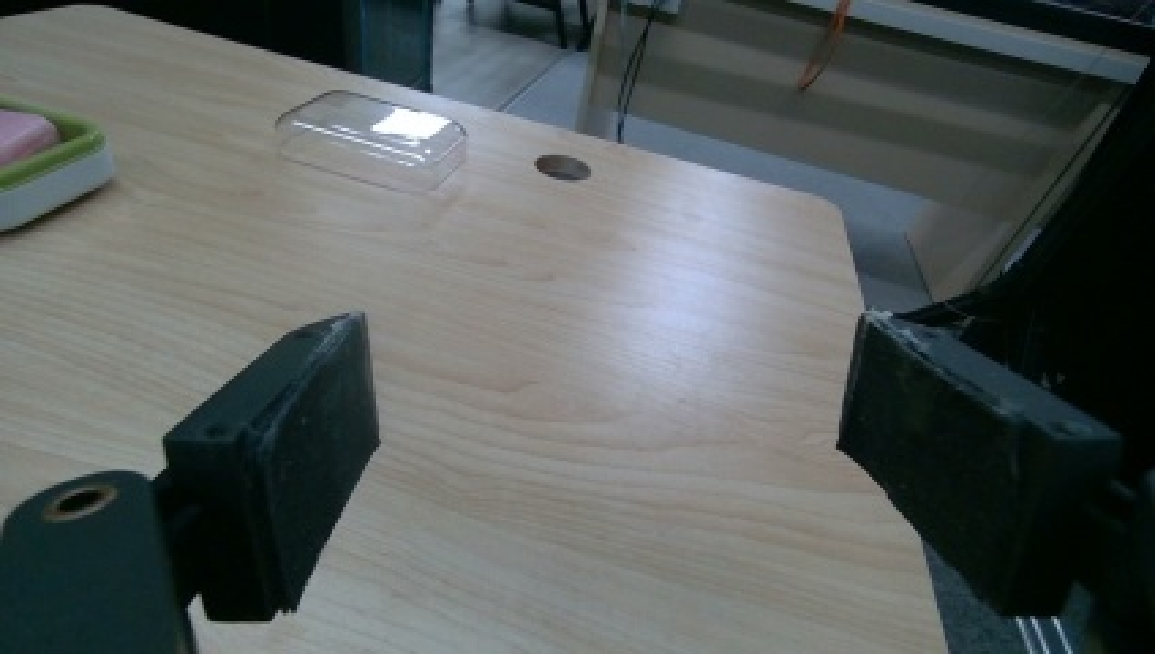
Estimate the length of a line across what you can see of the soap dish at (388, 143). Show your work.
Actual span: about 13.3 cm
Edge pixels: (280, 117), (459, 163)
Apparent span = sqrt((459 - 280)^2 + (163 - 117)^2) = 185 px
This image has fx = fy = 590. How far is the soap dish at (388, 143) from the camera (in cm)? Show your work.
Depth = focal length * actual span / apparent span = 590 * 13.3 / 185 = 42.4 cm
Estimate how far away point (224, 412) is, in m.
0.067
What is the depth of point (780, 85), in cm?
135.9
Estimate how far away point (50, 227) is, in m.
0.336
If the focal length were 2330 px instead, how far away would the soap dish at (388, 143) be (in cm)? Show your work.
Depth = focal length * actual span / apparent span = 2330 * 13.3 / 185 = 167.5 cm
